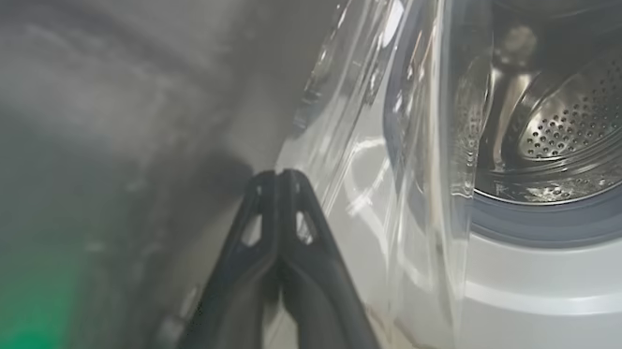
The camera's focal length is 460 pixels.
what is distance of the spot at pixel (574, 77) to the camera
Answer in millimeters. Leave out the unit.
451
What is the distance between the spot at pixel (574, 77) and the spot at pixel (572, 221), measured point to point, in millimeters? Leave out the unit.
150
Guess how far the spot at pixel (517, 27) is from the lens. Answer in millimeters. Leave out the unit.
441
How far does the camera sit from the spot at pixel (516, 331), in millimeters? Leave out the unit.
554
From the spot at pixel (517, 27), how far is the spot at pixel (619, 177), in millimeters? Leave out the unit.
185
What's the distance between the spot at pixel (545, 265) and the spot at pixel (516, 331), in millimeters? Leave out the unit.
86
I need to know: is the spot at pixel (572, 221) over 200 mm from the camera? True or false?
True.
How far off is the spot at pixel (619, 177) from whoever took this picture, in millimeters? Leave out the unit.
478
